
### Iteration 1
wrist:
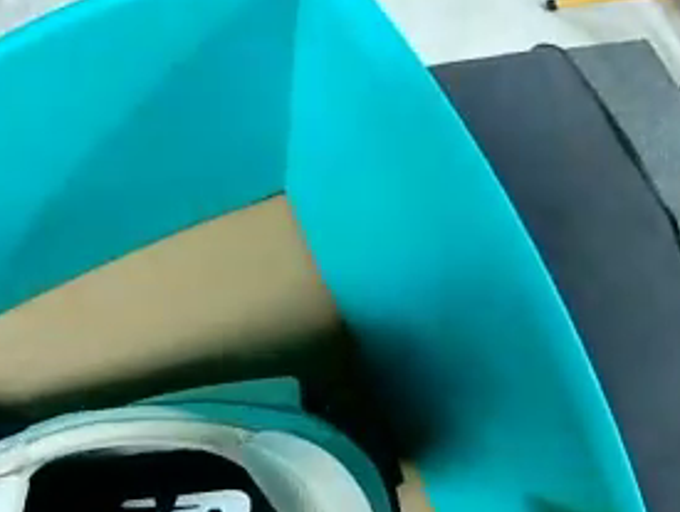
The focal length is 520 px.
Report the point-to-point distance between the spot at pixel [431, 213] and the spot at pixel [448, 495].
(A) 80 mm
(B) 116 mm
(B) 116 mm
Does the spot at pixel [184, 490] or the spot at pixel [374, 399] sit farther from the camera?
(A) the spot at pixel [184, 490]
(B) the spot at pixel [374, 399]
(B) the spot at pixel [374, 399]
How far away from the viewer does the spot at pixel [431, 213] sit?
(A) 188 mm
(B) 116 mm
(B) 116 mm

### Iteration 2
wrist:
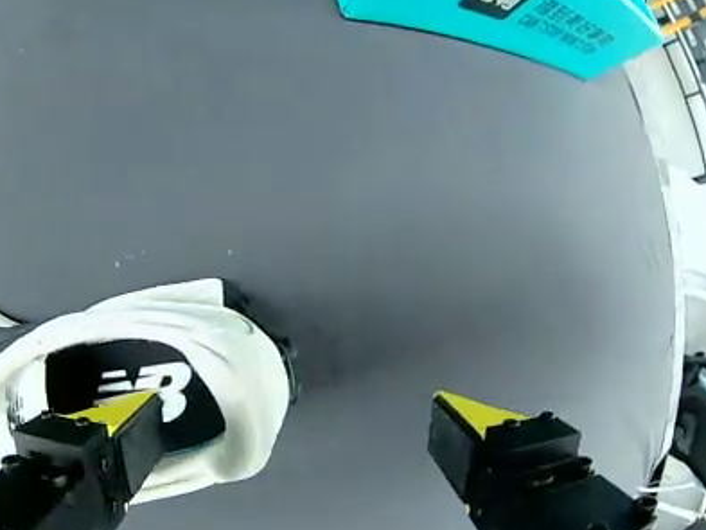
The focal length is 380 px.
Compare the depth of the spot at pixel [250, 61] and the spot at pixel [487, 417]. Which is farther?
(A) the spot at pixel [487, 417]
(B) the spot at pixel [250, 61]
(B) the spot at pixel [250, 61]
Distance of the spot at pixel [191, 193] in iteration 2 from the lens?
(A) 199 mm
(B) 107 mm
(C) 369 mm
(A) 199 mm

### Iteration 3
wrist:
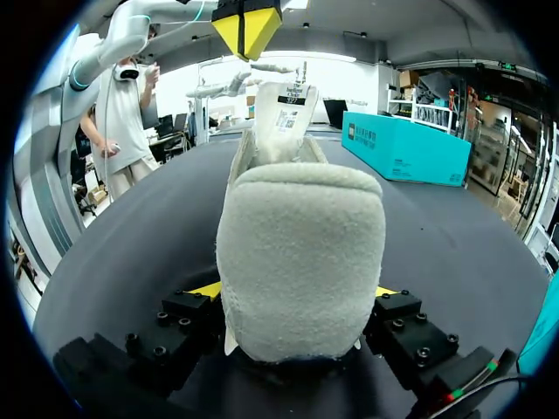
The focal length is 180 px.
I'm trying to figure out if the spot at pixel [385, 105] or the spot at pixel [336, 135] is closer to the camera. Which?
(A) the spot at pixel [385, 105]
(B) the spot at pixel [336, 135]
(B) the spot at pixel [336, 135]
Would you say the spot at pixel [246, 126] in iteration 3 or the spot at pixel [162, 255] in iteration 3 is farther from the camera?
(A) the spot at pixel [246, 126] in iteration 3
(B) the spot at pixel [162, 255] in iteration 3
(A) the spot at pixel [246, 126] in iteration 3

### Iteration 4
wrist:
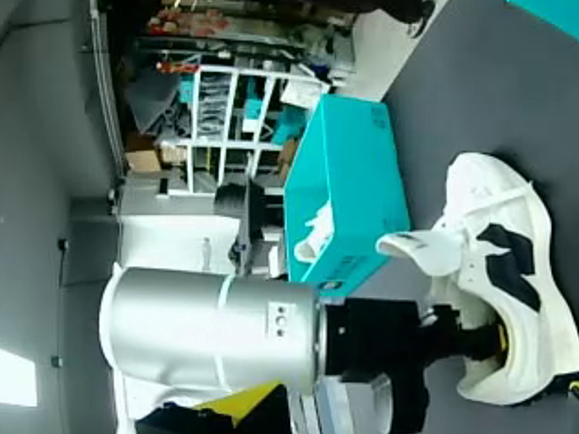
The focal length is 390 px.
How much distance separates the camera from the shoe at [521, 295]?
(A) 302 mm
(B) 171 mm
(A) 302 mm
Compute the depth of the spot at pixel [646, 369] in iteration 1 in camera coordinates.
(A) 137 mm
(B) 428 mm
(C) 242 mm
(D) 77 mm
(C) 242 mm
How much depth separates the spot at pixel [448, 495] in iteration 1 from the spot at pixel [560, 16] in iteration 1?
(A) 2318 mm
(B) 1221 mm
(B) 1221 mm
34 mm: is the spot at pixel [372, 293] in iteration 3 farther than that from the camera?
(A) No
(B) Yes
(B) Yes
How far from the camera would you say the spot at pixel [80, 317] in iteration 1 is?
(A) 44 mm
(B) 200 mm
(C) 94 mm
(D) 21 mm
(B) 200 mm
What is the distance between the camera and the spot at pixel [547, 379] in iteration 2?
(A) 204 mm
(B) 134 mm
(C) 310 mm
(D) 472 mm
(C) 310 mm
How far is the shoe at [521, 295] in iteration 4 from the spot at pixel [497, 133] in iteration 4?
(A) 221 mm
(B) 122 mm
(A) 221 mm
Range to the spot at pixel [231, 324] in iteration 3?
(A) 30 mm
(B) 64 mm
(B) 64 mm
